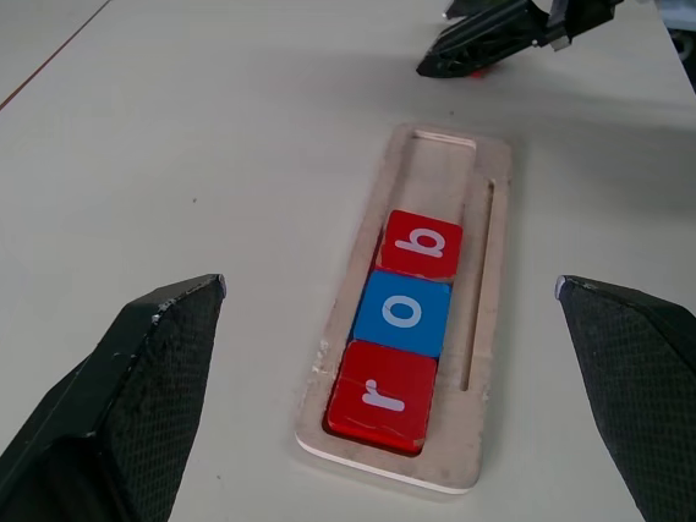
Q: Can you estimate how far the wooden tray near (489, 329) is from the spot at pixel (119, 199)? Use a full sentence.
A: The direct distance between the spot at pixel (119, 199) and the wooden tray near (489, 329) works out to 163 mm.
Q: Depth check: which is nearer the camera, the spot at pixel (162, 463) or the spot at pixel (505, 6)? Use a full sentence.
A: Of the spot at pixel (162, 463) and the spot at pixel (505, 6), the one in front from the camera's view is the spot at pixel (162, 463).
Q: distance from camera to the wooden tray near (489, 329)? Use a full sentence.
A: In camera coordinates, the wooden tray near (489, 329) has a depth of 177 mm.
Q: Check whether the distance from the camera to the spot at pixel (417, 415) is below 300 mm. Answer yes or no.
A: yes
Q: Say the depth of the spot at pixel (119, 199). Use a full sentence.
A: In this image, the depth of the spot at pixel (119, 199) is roughly 207 mm.
